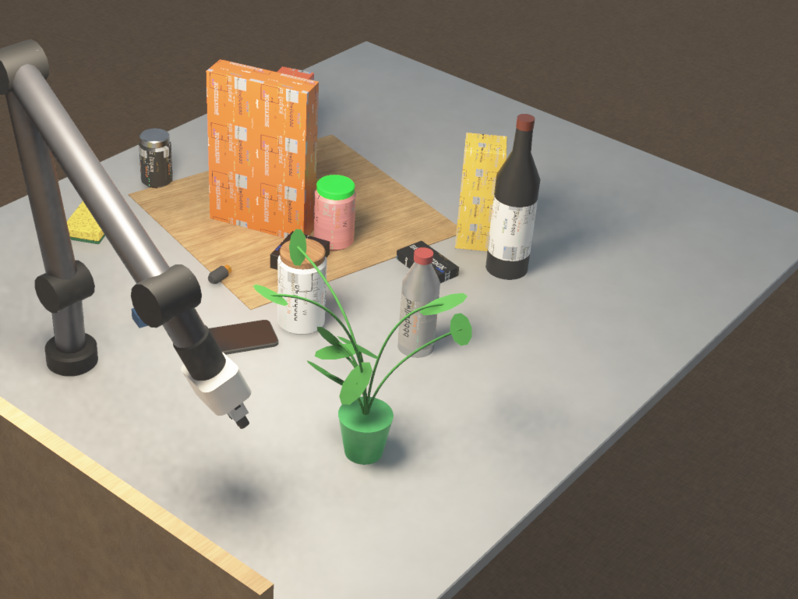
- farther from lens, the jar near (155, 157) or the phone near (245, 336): The jar.
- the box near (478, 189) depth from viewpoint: 2.35 metres.
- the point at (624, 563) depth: 2.70 metres.
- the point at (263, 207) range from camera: 2.39 metres.
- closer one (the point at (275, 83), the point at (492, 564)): The point at (275, 83).
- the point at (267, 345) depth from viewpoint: 2.14 metres.
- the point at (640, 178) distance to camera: 2.68 metres.
